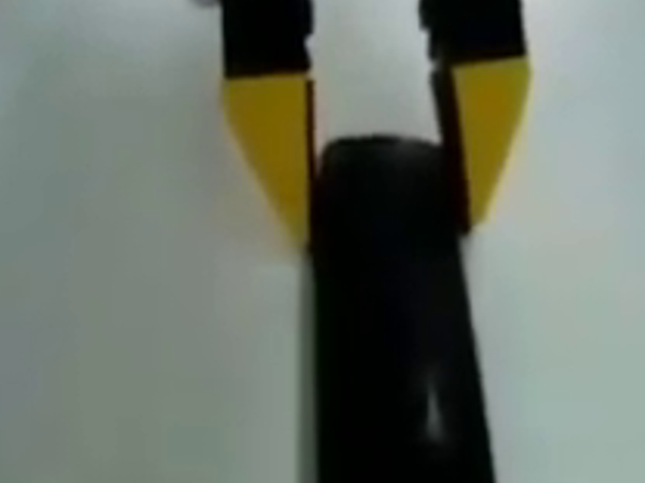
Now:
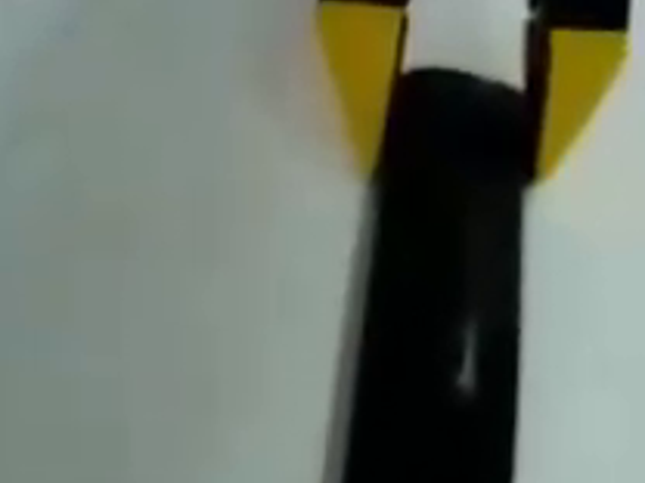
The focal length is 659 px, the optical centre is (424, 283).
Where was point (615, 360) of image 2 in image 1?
[583, 390]
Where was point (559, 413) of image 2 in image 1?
[535, 453]
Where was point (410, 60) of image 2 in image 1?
[324, 130]
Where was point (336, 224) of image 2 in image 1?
[277, 306]
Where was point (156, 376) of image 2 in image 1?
[118, 479]
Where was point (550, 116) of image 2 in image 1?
[469, 157]
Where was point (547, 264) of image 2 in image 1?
[495, 310]
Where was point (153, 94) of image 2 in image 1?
[85, 209]
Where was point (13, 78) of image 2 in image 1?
out of view
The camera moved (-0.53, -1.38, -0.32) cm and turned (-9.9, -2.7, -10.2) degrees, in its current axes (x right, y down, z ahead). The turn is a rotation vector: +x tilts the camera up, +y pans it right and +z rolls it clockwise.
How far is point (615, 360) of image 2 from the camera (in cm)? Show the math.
Same point in image 1: (583, 390)
Lens distortion: too large to triangulate
Depth by eye ~ 17.0 cm
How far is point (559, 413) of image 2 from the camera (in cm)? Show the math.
Same point in image 1: (535, 453)
Lens distortion: small
Corrected for the turn = (535, 453) rotated by (9.9, 2.7, 10.2) degrees = (542, 356)
Disparity in y = 356 - 413 = -57 px
Pixels from centre = 356 - 283 = 73 px
Depth = (focal length * move down - pixels from centre * move ahead) / disparity = (659 * (-1.38) - 73 * (-0.32)) / (-57) = (-909.42 - (-23.36)) / (-57) = -886.06 / (-57) = 15.5 cm
